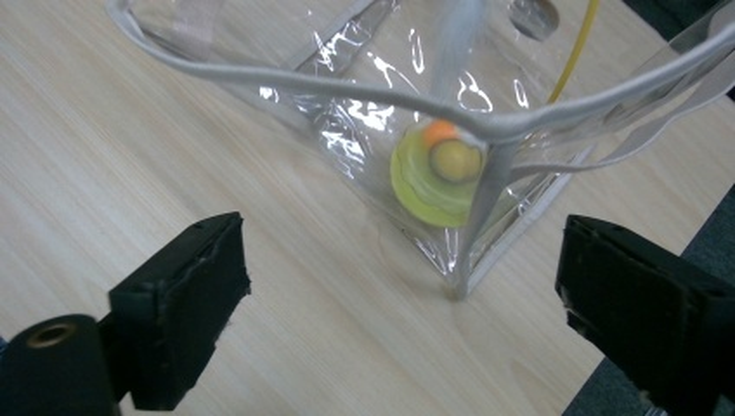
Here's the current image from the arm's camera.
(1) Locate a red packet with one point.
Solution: I can't see the red packet here.
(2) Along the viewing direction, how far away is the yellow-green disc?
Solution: 32.5 cm
